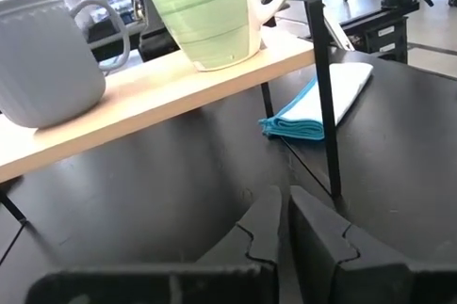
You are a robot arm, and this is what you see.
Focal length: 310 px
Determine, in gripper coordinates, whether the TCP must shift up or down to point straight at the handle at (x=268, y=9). Up
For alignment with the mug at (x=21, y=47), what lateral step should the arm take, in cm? Left 17.7 centimetres
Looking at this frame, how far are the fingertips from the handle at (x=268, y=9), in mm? ~190 millimetres
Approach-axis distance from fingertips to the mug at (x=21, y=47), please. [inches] ~5.0 inches
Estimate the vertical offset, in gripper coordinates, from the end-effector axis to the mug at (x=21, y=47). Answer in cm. Up 5.0 centimetres
